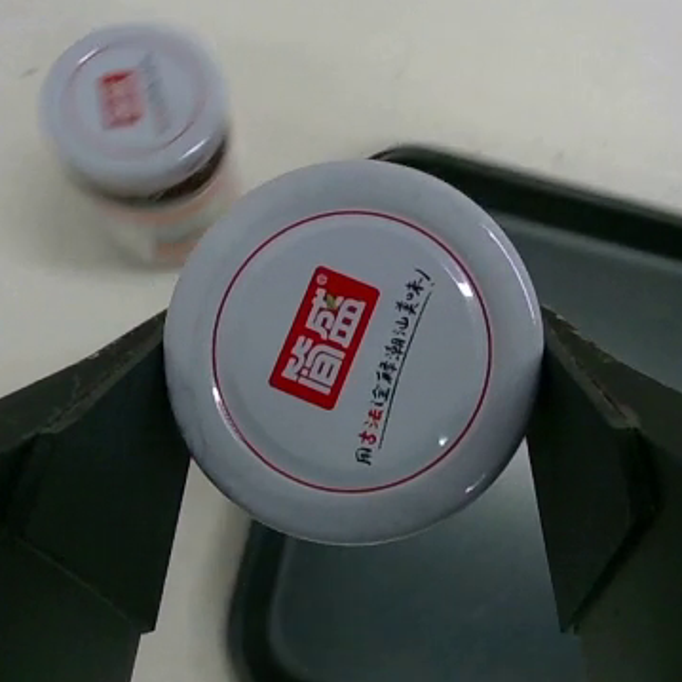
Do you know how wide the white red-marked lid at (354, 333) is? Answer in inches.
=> 2.4
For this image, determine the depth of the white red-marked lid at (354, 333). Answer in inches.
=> 4.6
